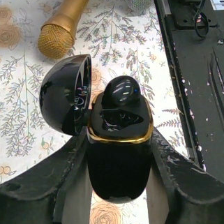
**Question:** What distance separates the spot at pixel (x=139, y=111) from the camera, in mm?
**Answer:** 114 millimetres

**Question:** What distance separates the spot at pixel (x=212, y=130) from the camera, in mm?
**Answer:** 401 millimetres

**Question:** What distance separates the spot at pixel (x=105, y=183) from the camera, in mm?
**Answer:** 80 millimetres

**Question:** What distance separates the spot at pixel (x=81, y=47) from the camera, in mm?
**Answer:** 439 millimetres

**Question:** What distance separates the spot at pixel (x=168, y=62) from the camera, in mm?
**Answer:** 447 millimetres

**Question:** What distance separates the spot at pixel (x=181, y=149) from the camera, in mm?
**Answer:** 388 millimetres

